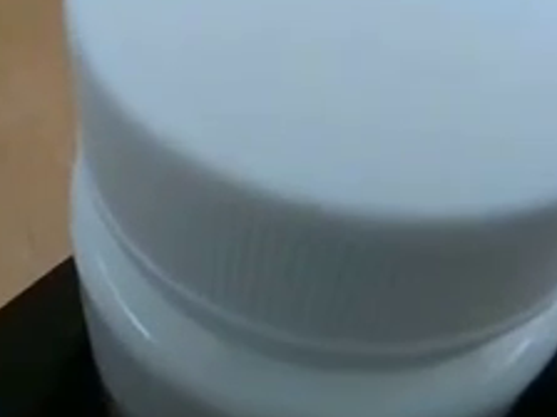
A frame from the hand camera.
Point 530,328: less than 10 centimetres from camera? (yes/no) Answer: yes
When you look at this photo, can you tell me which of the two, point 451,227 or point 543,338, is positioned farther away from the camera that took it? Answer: point 543,338
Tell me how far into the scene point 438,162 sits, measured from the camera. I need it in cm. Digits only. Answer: 4.7
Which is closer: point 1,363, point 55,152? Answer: point 1,363
